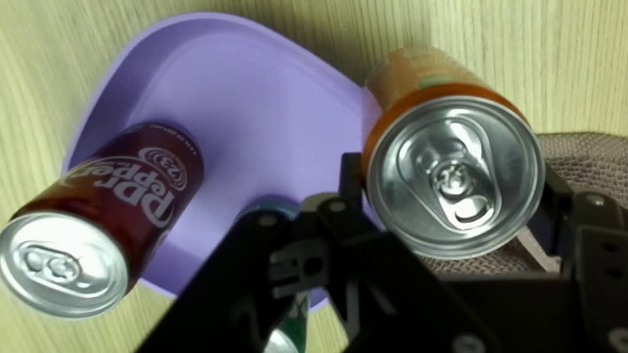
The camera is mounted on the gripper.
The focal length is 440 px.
Operator: Edge to edge, how wide is the dark red Dr Pepper can at [77, 241]?
Robot: Roughly 5.6 cm
Operator: Next, the distance between the brown cloth at [622, 167] and the dark red Dr Pepper can at [77, 241].
Robot: Roughly 30.3 cm
Operator: ok so the brown cloth and the dark red Dr Pepper can at [77, 241], which one is further away from the camera in this shot
Robot: The brown cloth
